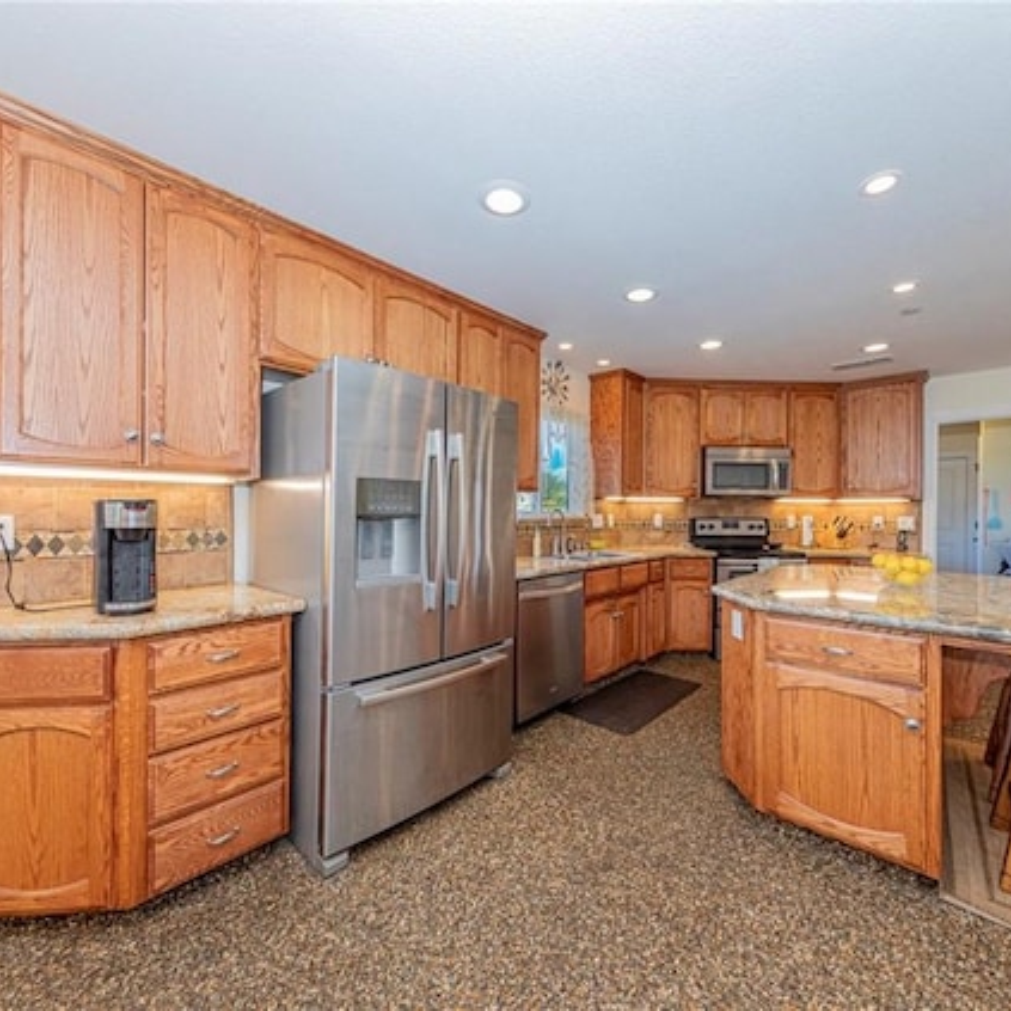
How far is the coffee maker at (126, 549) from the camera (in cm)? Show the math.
Endpoints: (125, 498), (124, 615)
Real size ≈ 38.1 cm
Size in the image = √((125 − 124)² + (615 − 498)²) = 117 px
Focal length ≈ 550 px
Distance = focal length × real size ÷ size in the image = 550 × 38.1 ÷ 117 = 179.1 cm
